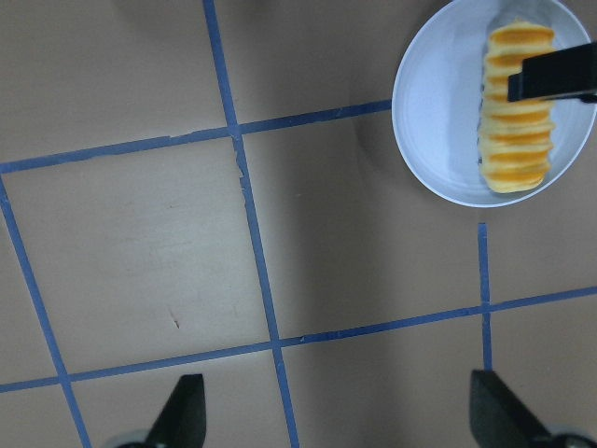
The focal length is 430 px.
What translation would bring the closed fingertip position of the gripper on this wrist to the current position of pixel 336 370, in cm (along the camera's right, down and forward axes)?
(2.8, 11.0, 34.1)

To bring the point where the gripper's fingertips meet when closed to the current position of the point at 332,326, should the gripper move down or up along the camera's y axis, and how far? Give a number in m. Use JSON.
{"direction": "down", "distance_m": 0.055}

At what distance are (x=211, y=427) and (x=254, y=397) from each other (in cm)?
6.5

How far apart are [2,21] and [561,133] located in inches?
21.27

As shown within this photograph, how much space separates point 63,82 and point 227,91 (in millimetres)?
152

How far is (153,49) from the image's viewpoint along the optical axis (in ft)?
1.315

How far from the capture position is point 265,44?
40.5cm

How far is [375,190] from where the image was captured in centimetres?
44.8

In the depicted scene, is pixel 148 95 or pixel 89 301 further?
pixel 89 301

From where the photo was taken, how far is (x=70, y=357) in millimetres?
480

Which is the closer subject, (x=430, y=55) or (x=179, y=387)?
(x=179, y=387)

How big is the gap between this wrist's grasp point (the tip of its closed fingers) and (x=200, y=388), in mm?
50

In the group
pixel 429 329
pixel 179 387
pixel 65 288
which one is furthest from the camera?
pixel 429 329

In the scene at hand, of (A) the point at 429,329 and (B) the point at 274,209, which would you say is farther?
(A) the point at 429,329

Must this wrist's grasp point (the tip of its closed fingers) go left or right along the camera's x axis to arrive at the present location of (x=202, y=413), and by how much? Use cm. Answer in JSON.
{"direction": "left", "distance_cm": 4.5}

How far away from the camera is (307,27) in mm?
403

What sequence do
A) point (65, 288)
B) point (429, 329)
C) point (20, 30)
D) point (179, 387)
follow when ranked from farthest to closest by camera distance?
point (429, 329)
point (65, 288)
point (20, 30)
point (179, 387)

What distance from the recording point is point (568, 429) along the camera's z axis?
1.777 ft

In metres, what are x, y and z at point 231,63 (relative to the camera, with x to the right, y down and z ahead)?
(-0.065, -0.152, 0.408)

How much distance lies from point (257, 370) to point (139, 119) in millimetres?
299

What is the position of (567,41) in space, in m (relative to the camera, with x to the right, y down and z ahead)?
(0.253, -0.175, 0.408)

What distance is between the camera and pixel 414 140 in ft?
1.408

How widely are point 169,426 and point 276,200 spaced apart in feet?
1.120

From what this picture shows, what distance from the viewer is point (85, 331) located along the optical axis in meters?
0.473

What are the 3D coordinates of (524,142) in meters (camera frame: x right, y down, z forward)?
(0.207, -0.077, 0.400)

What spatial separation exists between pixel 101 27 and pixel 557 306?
0.558 metres

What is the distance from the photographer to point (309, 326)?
485mm
